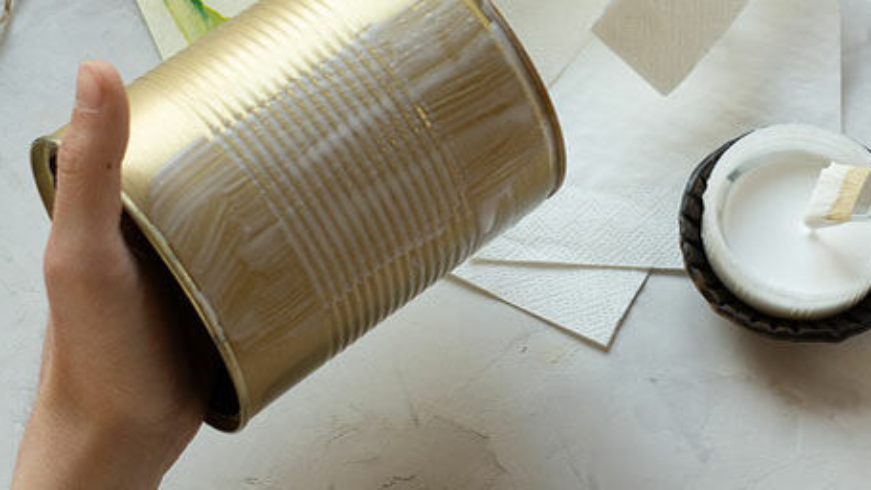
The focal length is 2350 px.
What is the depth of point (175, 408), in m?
0.691
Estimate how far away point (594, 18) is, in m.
0.819
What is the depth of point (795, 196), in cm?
78.2
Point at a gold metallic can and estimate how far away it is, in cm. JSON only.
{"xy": [332, 155], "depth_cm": 67.2}
